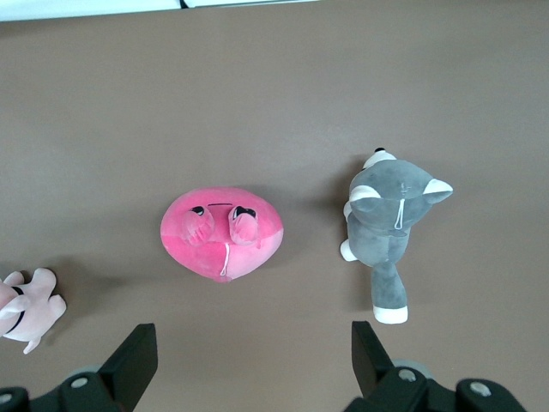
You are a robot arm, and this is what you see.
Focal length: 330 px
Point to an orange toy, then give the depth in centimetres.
No orange toy in view, so I can't say.

What distance is the spot at pixel (83, 69) from the camera at?
57.1 centimeters

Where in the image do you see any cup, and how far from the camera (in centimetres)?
I'd need a view that shows the cup, and this one doesn't.

Depth check: is the spot at pixel (495, 81) in front of the spot at pixel (209, 238) from the camera's point of view? Write 1 for yes and 0 for no.
0

Give me the range from the camera to the pink toy at pixel (220, 232).
44.5 centimeters

